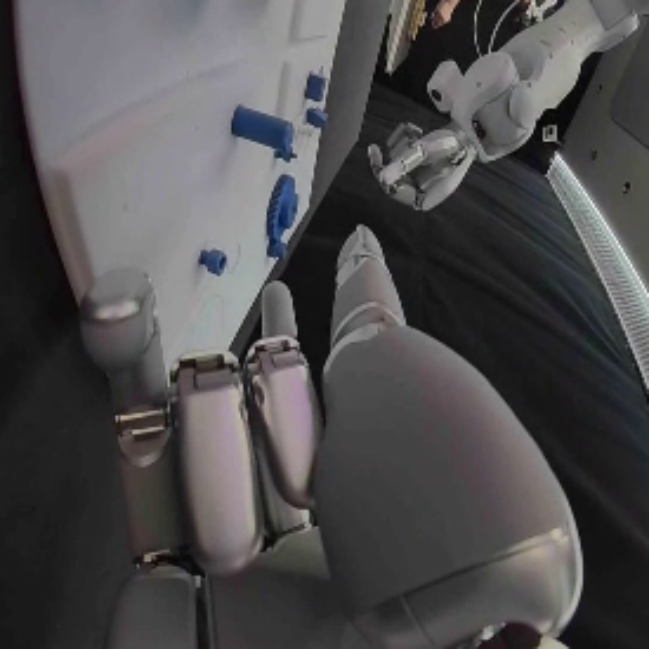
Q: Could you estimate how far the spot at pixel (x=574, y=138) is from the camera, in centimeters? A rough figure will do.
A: 214 centimeters.
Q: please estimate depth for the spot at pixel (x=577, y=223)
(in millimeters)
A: I'd estimate 1820 millimeters.
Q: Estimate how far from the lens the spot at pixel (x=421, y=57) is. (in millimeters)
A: The spot at pixel (x=421, y=57) sits about 2405 millimeters away.
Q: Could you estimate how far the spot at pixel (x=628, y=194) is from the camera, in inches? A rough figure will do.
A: About 53 inches from the camera.
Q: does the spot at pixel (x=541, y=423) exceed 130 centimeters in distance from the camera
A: Nope
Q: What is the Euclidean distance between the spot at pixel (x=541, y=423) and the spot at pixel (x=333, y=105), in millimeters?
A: About 846 millimeters.
